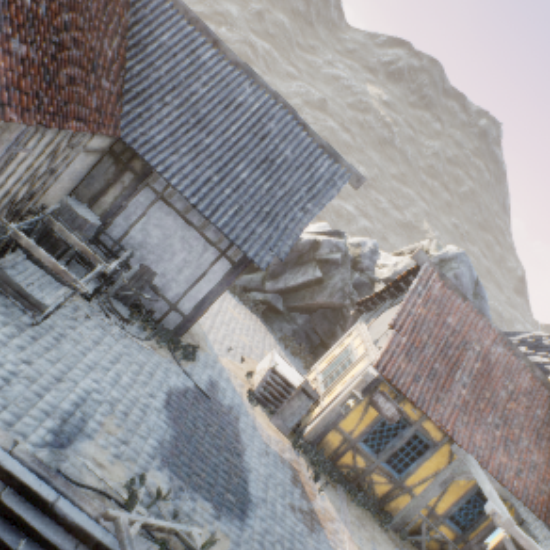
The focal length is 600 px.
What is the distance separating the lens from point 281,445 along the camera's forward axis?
1476cm

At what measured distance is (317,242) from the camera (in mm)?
24900

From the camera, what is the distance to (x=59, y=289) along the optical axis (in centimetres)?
1227

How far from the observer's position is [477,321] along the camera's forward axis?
16.8 m

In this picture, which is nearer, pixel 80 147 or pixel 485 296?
pixel 80 147

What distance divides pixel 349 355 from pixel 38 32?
38.2 ft

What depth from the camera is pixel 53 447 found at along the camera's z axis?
853 cm

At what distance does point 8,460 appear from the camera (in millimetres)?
7673

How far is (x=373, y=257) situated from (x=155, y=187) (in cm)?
1333

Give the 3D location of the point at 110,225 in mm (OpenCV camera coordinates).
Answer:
(-3851, -1160, 14435)

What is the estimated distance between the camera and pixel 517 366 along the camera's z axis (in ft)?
56.0

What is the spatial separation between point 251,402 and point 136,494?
6666mm

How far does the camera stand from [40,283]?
38.9 ft

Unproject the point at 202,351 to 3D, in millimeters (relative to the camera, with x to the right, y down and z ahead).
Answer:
(-1873, 2012, 15865)

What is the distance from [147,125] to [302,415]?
8.28 m

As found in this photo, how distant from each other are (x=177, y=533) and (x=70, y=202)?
760cm

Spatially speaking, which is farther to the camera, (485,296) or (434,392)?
(485,296)

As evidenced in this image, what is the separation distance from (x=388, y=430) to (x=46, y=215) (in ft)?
32.1

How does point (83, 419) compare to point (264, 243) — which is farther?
point (264, 243)

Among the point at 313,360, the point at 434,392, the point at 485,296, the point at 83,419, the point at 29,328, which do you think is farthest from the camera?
the point at 485,296

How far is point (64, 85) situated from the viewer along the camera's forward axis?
10.0m

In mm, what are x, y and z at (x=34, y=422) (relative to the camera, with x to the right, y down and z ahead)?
(-3379, 2099, 8664)

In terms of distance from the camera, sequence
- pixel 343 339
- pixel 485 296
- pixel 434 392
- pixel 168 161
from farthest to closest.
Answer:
pixel 485 296 > pixel 343 339 > pixel 434 392 > pixel 168 161
